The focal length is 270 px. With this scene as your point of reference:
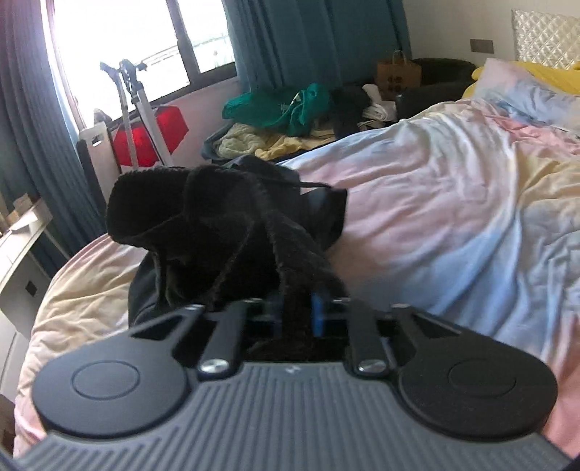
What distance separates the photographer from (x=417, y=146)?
1.768 ft

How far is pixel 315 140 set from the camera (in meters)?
1.243

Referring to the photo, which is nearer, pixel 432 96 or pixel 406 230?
pixel 406 230

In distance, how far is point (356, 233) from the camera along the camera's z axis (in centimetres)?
38.0

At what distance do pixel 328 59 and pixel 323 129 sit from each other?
0.609m

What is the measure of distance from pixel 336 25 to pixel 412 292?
1.717m

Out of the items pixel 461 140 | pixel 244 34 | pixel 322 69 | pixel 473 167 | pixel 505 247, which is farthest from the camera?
pixel 322 69

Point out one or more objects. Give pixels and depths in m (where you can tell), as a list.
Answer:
- pink-and-cream duvet-covered bed (435, 203): 0.390 m
- black fuzzy fleece garment (218, 225)

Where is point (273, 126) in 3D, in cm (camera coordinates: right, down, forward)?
(-11.6, -50.8, 131.1)

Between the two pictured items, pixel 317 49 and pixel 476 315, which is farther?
pixel 317 49

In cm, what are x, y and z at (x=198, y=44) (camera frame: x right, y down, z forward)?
(-63.2, -118.7, 138.4)

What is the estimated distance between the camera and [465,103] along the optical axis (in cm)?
68.4

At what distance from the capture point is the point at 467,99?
69.7 centimetres

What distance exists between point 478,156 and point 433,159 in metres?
0.109

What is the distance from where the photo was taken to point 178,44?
1336 mm

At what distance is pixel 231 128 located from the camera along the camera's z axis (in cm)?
137.3

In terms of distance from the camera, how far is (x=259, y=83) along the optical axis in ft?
4.693

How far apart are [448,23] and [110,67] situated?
1.865m
